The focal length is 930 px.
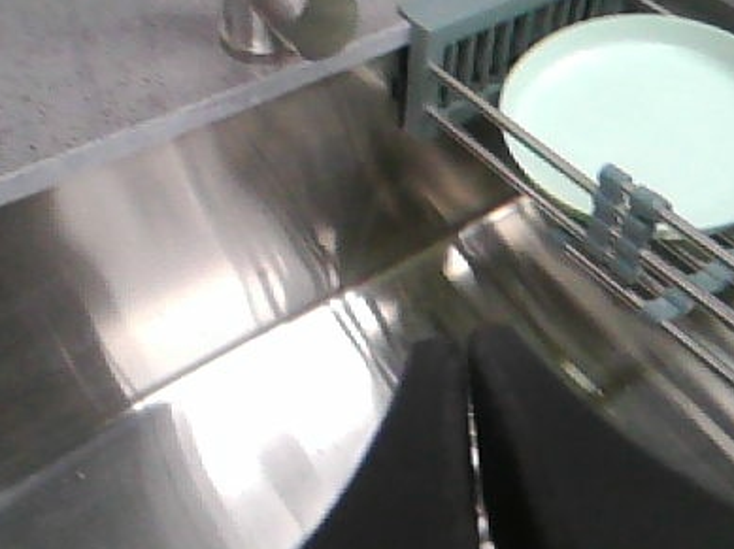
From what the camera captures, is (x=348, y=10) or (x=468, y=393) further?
(x=348, y=10)

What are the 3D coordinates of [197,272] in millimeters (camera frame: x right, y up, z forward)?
(-104, 2, 574)

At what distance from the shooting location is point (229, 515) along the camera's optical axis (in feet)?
1.78

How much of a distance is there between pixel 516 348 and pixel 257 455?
482mm

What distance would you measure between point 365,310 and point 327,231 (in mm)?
63

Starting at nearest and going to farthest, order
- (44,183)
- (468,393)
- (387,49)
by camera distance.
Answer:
(468,393)
(44,183)
(387,49)

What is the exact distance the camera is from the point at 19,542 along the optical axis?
53.0cm

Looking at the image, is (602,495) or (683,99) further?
(683,99)

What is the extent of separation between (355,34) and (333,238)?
0.14m

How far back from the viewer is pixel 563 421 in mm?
92

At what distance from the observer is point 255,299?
2.052 feet

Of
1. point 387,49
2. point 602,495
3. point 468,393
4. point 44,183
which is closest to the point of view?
point 602,495

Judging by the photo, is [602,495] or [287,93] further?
[287,93]

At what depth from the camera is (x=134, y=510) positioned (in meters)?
0.54

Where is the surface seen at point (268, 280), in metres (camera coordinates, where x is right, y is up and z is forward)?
(-0.066, -0.003, 0.623)

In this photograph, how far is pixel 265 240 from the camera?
0.59 m

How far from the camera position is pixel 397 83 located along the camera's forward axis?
1.897ft

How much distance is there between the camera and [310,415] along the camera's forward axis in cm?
59.5

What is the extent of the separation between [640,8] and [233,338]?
1.208ft

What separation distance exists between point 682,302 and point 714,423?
0.10 metres

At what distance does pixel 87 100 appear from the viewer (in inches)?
18.83

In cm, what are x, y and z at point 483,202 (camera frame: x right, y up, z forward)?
(8.2, 5.1, 65.2)

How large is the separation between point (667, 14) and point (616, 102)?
8.9 cm
